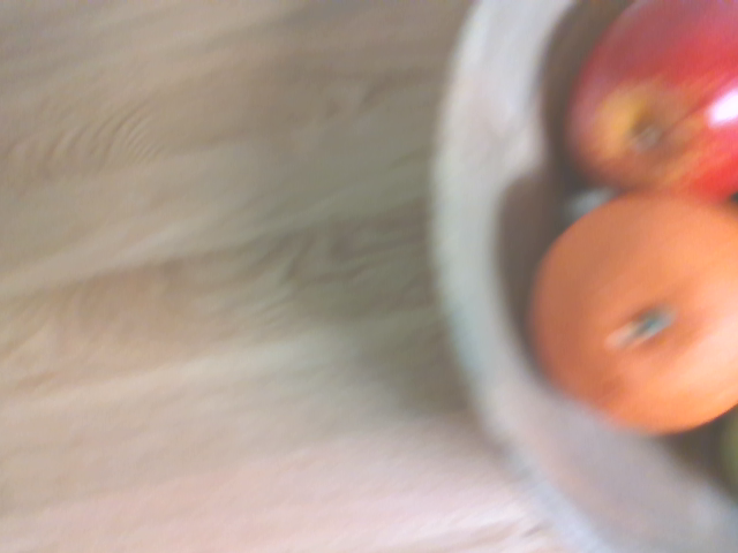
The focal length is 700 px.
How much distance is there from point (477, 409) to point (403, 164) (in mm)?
122

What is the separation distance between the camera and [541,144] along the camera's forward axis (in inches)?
10.36

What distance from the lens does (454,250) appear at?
235 millimetres

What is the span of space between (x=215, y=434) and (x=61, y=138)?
0.167 meters

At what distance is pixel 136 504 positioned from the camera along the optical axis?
321 millimetres

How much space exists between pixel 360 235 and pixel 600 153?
12.6 cm

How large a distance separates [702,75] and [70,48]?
0.296 metres

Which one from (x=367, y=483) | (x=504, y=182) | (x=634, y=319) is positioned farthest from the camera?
(x=367, y=483)

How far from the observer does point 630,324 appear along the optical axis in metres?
0.208

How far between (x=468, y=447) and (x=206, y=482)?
0.120 m

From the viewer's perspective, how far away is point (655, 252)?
205mm

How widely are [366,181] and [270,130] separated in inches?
2.15

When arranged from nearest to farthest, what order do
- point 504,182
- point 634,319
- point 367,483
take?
point 634,319
point 504,182
point 367,483

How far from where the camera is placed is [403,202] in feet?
1.106

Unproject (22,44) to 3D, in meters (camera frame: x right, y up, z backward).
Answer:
(-0.178, 0.116, -0.361)

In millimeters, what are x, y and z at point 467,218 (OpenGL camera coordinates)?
(33, 18, -239)

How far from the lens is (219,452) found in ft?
1.060

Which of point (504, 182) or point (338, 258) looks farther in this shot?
point (338, 258)

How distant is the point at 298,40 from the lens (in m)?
0.354

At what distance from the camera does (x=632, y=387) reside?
21.2 cm

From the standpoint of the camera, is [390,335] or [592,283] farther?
[390,335]

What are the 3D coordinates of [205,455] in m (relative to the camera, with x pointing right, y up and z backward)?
(-0.076, -0.085, -0.323)
